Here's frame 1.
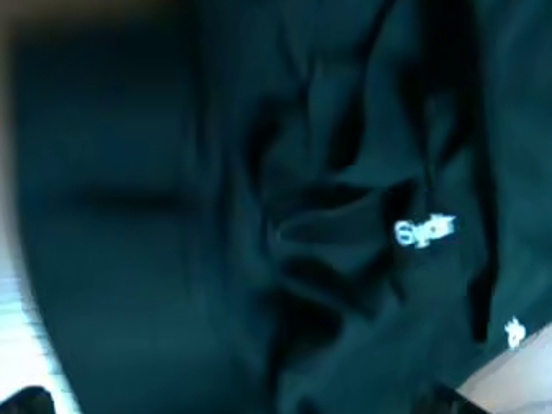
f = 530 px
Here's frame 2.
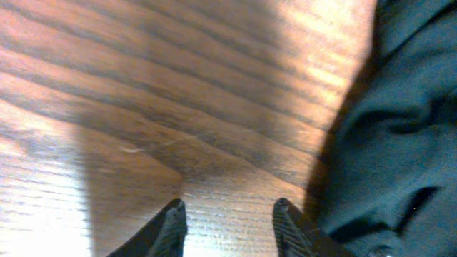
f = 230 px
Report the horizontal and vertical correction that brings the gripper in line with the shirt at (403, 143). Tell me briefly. Shift it 0.085 m right and 0.017 m up.
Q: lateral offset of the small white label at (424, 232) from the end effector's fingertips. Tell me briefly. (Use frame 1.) 0.076 m right, roughly.
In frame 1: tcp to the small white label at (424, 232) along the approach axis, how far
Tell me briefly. Around 0.118 m to go.
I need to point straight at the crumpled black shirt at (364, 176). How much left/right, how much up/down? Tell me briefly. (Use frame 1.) Approximately 0.049 m right and 0.000 m up.
